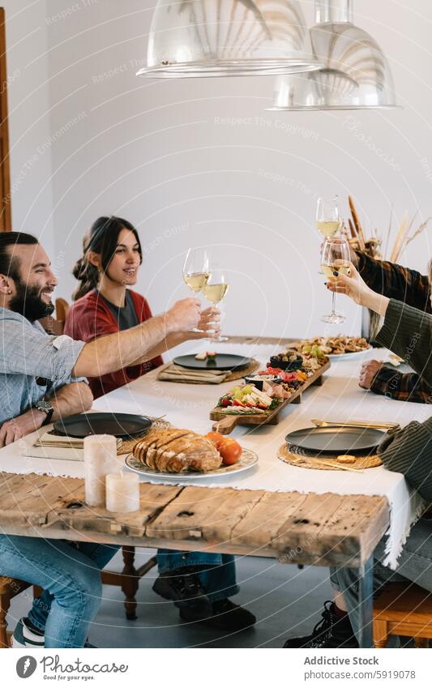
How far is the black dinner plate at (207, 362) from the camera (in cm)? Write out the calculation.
Edge pixels: (172, 362), (250, 362)
Physical size ~ 25.5 cm
Size in pixels = 250 - 172 = 78 px
Focal length ~ 900 px
Distance = focal length * physical size / size in pixels = 900 * 25.5 / 78 = 294.2 cm
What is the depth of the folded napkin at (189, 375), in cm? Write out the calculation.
Edge pixels: (158, 371), (227, 380)
Physical size ~ 21.6 cm
Size in pixels = sqrt((227 - 158)**2 + (380 - 371)**2) = 70 px
Distance = focal length * physical size / size in pixels = 900 * 21.6 / 70 = 277.7 cm
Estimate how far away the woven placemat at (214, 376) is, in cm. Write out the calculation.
Edge pixels: (157, 373), (257, 370)
Physical size ~ 31.7 cm
Size in pixels = sqrt((257 - 157)**2 + (373 - 370)**2) = 100 px
Distance = focal length * physical size / size in pixels = 900 * 31.7 / 100 = 285.3 cm
